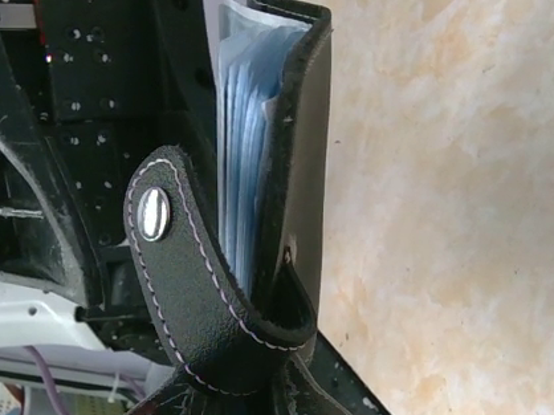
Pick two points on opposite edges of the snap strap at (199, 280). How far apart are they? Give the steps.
Real span: about 4.8 cm
Edge pixels: (126, 198), (278, 369)
Span in the image = sqrt((278 - 126)^2 + (369 - 198)^2) = 229 px
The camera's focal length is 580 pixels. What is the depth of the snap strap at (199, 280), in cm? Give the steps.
Depth = focal length * real span / span in the image = 580 * 4.8 / 229 = 12.2 cm
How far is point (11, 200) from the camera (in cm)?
20.1
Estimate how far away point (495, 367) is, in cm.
27.5
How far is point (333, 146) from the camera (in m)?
0.479
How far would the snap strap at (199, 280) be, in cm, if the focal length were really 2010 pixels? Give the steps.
Depth = focal length * real span / span in the image = 2010 * 4.8 / 229 = 42.1 cm
